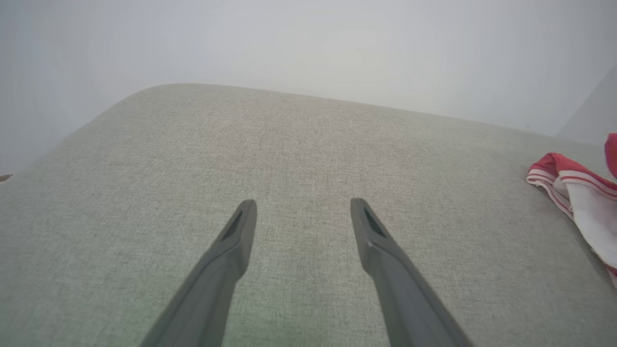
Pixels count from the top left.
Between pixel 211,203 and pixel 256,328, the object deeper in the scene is pixel 211,203.
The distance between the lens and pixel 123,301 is 14.2 centimetres.
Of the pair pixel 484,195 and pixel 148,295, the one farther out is pixel 484,195.
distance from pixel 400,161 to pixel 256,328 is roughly 21.0 centimetres
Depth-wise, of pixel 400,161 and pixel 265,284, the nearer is pixel 265,284.
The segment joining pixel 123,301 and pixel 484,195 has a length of 31.3 centimetres.
